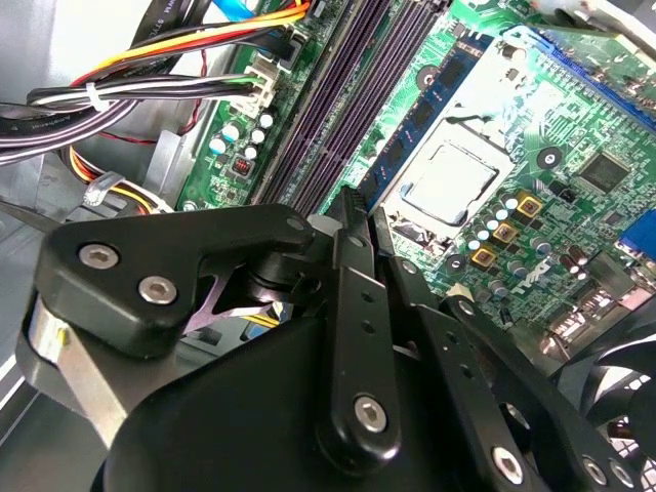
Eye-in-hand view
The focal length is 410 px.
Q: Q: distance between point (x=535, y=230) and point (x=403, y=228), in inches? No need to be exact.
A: 3 in
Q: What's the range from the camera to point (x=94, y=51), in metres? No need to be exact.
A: 0.20 m
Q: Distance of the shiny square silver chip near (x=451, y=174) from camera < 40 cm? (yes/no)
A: yes
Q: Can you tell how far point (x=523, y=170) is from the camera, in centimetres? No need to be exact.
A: 21 cm
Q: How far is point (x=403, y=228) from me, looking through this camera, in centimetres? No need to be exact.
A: 22 cm
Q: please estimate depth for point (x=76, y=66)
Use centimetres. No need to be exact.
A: 20 cm
